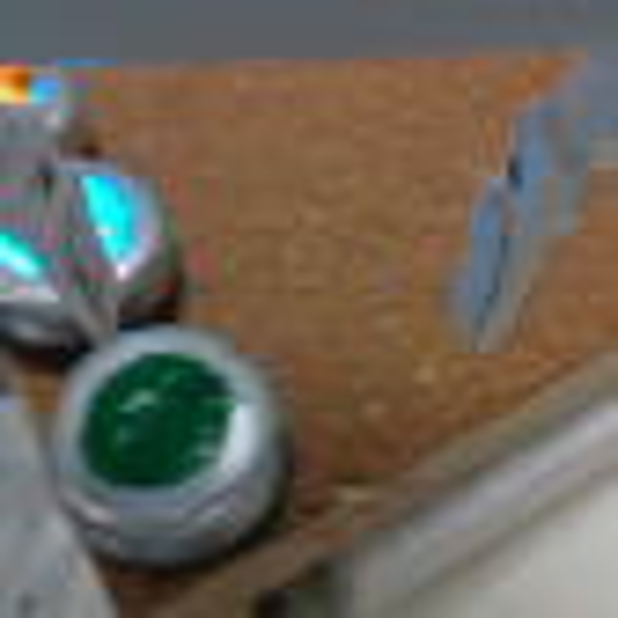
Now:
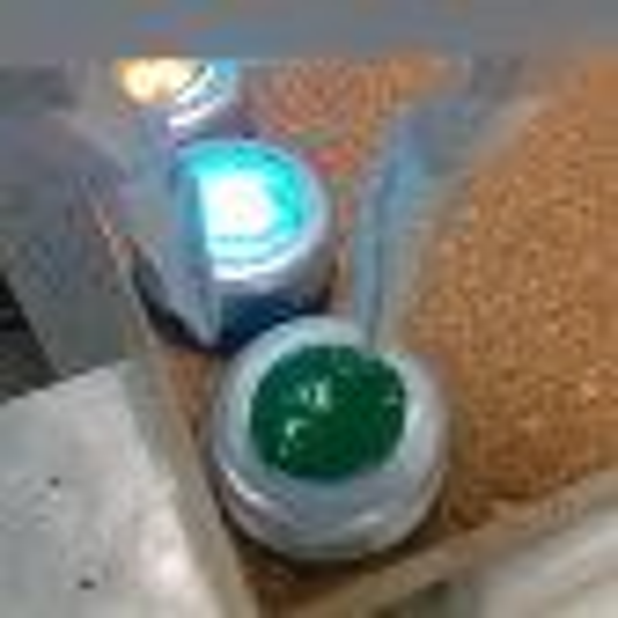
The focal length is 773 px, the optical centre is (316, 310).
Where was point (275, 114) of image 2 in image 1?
[122, 130]
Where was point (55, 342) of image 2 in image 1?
out of view
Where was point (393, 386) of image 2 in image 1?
[219, 389]
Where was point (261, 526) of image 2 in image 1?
[99, 538]
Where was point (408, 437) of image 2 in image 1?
[235, 436]
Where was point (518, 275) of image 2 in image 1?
[359, 269]
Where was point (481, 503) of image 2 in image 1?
[326, 491]
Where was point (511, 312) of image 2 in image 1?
[353, 306]
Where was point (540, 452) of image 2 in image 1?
[380, 437]
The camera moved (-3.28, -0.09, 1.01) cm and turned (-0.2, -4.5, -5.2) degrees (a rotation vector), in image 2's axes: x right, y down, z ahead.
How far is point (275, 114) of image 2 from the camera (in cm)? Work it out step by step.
Match in image 1: (122, 130)
Lens distortion: small
Without the rotation = (122, 130) rotated by (0.2, 4.5, 5.2) degrees = (202, 116)
Disparity in x = 202 - 275 = -73 px
Pixels from centre = 202 - 316 = -114 px
Depth = (focal length × move right - pixels from centre × move ahead) / disparity = (773 × (-3.28) - (-114) × 1.01) / (-73) = (-2535.44 - (-115.14)) / (-73) = -2420.3 / (-73) = 33.2 cm
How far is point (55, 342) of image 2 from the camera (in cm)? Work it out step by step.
Match in image 1: out of view, so can't triangulate
Depth by eye ≈ 150.6 cm
